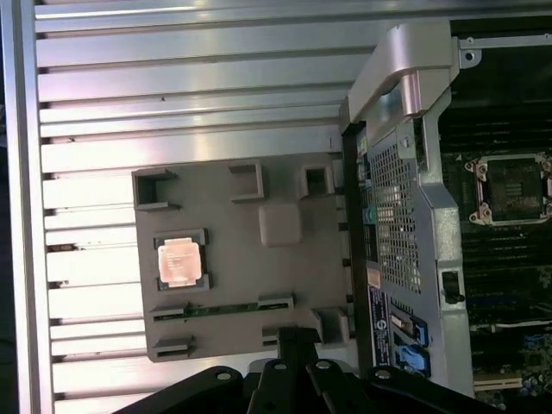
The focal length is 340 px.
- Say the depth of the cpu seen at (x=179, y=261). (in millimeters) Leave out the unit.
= 350
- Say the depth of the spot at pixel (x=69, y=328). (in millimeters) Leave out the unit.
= 366
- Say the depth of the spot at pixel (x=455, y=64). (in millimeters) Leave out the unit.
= 216
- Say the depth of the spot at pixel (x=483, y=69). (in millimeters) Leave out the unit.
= 258
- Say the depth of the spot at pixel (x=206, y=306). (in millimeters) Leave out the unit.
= 362
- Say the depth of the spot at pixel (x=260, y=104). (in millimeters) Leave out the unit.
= 380
